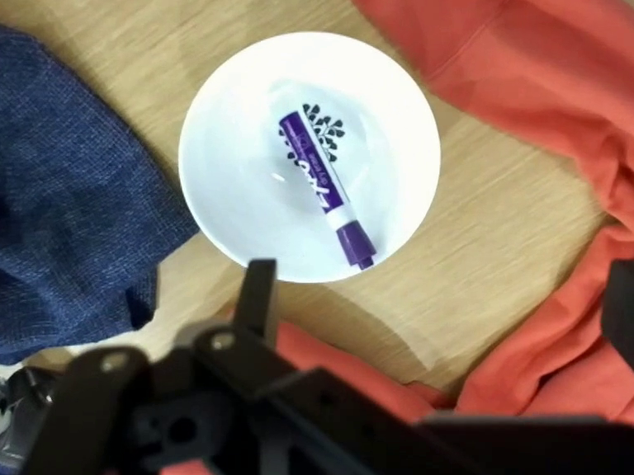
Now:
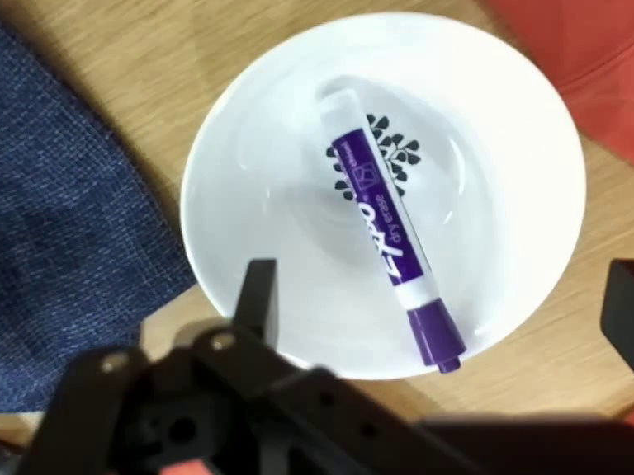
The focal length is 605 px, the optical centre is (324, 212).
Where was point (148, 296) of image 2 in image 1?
[161, 243]
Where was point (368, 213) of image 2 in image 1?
[305, 166]
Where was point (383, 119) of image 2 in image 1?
[315, 106]
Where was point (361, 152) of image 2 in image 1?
[297, 126]
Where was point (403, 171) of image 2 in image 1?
[333, 142]
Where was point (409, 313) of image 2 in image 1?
[338, 232]
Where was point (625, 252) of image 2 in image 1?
[502, 192]
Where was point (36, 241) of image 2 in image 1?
[81, 209]
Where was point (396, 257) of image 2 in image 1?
[325, 194]
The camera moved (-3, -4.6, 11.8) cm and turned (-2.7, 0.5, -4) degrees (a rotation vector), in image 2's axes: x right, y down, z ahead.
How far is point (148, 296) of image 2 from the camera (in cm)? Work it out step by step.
Match in image 1: (161, 243)
Lens distortion: small
Corrected for the turn = (161, 243) rotated by (2.7, -0.5, 4) degrees = (155, 203)
Disparity in y = 203 - 296 = -93 px
Pixels from centre = 203 - 212 = -9 px
Depth = (focal length * move down - pixels from centre * move ahead) / disparity = (605 * (-4.6) - (-9) * 11.8) / (-93) = (-2783 - (-106.2)) / (-93) = -2676.8 / (-93) = 28.8 cm
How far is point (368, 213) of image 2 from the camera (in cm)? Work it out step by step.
Match in image 1: (305, 166)
Lens distortion: small
Corrected for the turn = (305, 166) rotated by (2.7, -0.5, 4) degrees = (304, 136)
Disparity in y = 136 - 213 = -77 px
Pixels from centre = 136 - 212 = -76 px
Depth = (focal length * move down - pixels from centre * move ahead) / disparity = (605 * (-4.6) - (-76) * 11.8) / (-77) = (-2783 - (-896.8)) / (-77) = -1886.2 / (-77) = 24.5 cm
